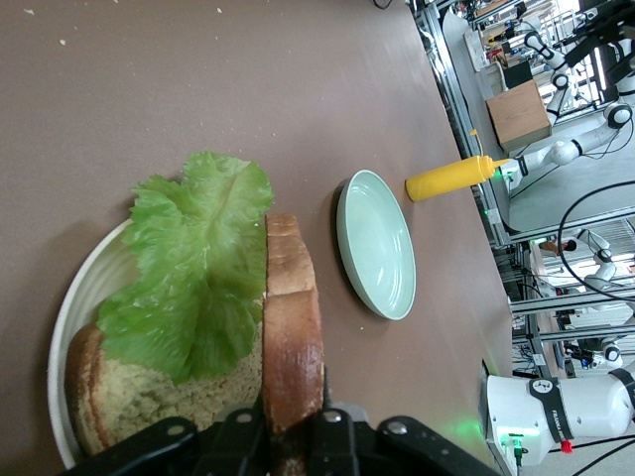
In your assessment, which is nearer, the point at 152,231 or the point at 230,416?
the point at 230,416

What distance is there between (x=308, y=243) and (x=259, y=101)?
0.152 meters

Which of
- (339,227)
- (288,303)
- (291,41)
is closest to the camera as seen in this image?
(288,303)

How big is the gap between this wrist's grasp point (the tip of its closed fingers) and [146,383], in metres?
0.094

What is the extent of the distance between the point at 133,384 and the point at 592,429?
854 millimetres

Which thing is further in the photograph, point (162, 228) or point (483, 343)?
point (483, 343)

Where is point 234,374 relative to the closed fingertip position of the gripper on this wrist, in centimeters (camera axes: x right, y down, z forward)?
(-4.7, 2.6, 9.1)

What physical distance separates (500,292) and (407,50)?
871 millimetres

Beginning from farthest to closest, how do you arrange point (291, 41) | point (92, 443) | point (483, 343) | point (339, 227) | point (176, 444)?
1. point (483, 343)
2. point (291, 41)
3. point (339, 227)
4. point (92, 443)
5. point (176, 444)

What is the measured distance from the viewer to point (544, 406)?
2.495 ft

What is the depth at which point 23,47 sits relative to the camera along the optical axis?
0.212 m

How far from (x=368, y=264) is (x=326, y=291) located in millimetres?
100

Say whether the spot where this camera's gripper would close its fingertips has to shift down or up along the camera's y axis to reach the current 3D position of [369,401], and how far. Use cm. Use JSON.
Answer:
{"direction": "down", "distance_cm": 11.7}

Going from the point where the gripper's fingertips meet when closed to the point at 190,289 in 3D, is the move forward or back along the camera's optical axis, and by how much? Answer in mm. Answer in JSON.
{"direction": "forward", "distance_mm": 61}

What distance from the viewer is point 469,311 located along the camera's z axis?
0.912 m

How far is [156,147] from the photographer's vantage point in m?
0.271

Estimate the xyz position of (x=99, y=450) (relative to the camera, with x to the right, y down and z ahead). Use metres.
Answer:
(-0.104, 0.098, 0.179)

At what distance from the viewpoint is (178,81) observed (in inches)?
11.90

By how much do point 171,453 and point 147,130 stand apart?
0.228 metres

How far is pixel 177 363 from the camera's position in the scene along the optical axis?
218 mm

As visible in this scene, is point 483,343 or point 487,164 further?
point 483,343

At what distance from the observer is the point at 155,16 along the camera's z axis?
0.297 m

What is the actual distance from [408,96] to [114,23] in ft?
2.475

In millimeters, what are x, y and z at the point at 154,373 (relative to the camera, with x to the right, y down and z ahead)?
(-92, 72, 210)

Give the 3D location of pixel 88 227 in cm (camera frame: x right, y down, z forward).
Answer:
(-13.3, -0.8, 21.9)

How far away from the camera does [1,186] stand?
0.188 m

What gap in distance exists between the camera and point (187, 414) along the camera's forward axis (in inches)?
8.72
